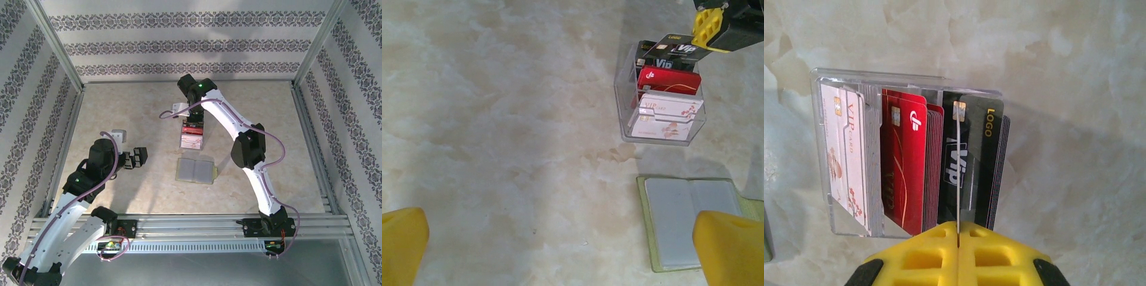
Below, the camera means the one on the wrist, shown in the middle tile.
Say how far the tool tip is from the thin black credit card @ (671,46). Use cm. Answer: 29.9cm.
